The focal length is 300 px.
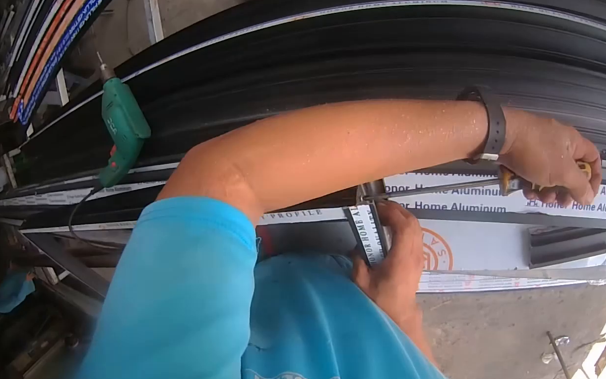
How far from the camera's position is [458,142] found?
0.682ft

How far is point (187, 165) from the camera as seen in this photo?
0.693 feet

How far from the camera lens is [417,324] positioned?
1.232 ft

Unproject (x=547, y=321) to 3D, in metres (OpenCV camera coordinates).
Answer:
(1.376, 0.665, 1.141)

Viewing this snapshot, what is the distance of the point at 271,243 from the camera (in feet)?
2.096

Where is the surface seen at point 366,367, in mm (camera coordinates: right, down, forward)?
(57, 150, 223)

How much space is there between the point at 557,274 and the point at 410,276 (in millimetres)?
394

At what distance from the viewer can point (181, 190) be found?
0.195m

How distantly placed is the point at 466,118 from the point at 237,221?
0.180m

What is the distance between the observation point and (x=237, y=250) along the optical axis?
182 mm

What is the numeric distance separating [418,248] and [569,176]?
19.9 centimetres

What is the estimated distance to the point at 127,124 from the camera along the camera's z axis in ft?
1.664

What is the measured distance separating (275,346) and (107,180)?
554mm

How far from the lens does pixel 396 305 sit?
346 mm

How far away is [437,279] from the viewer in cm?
128.6

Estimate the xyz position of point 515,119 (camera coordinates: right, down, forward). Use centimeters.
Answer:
(16.8, -6.0, 19.3)
